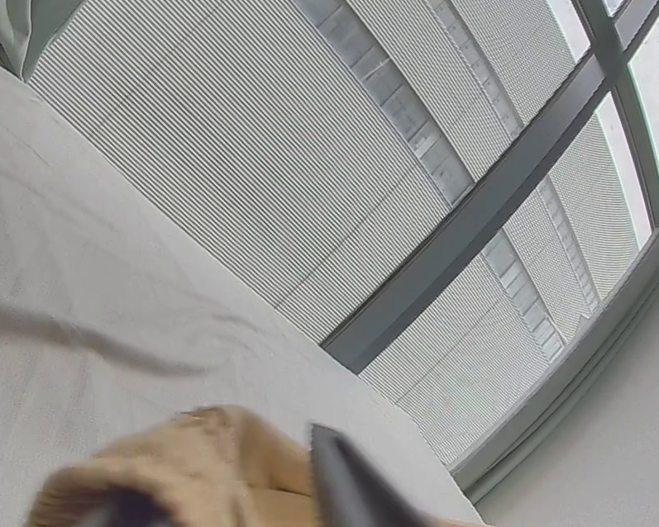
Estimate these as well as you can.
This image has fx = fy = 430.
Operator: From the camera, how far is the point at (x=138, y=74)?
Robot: 85.2 cm, roughly.
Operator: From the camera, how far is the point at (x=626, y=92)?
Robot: 149.1 cm, roughly.
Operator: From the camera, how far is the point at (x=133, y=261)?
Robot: 54.8 cm, roughly.
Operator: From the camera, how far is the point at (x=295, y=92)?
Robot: 104.5 cm, roughly.
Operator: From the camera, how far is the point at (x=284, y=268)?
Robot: 124.3 cm, roughly.
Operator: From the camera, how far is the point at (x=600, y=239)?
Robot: 172.3 cm, roughly.
